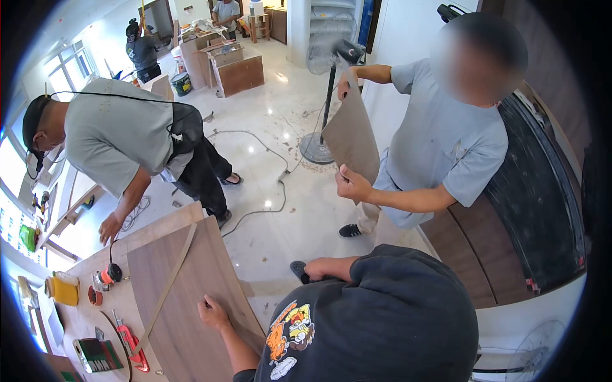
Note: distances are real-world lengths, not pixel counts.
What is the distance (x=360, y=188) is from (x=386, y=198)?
0.270 feet

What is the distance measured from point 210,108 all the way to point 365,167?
7.992ft

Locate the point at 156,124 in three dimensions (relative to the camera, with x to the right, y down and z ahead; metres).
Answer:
(-0.519, -0.249, 0.546)

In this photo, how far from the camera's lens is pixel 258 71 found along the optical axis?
236.6 cm

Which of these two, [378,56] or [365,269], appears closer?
[365,269]

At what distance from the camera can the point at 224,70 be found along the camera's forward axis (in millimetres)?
2055

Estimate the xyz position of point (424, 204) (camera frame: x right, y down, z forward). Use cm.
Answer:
(33.7, 3.3, 45.3)

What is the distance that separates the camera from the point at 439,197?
0.442 meters

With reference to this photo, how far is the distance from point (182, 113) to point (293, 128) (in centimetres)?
156.5

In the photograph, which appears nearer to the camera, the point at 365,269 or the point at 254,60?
the point at 365,269

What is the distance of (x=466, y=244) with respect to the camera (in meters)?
0.977

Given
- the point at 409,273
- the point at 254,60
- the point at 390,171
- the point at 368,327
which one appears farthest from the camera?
the point at 254,60

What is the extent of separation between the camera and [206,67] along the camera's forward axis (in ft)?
7.389

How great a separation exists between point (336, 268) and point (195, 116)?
78.7 cm

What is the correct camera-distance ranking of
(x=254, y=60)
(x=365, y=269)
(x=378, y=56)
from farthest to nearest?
(x=254, y=60) > (x=378, y=56) > (x=365, y=269)

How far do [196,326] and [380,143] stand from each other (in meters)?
1.526

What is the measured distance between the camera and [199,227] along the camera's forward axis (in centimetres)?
65.6

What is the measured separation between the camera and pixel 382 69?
62.2 centimetres

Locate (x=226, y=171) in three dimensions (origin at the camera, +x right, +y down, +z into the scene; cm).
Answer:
(-52.9, -15.3, 137.1)

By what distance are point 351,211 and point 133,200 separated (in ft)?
5.059

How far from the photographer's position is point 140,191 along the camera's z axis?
472 mm

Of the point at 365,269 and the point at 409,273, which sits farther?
the point at 365,269

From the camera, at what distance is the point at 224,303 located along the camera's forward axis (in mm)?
537
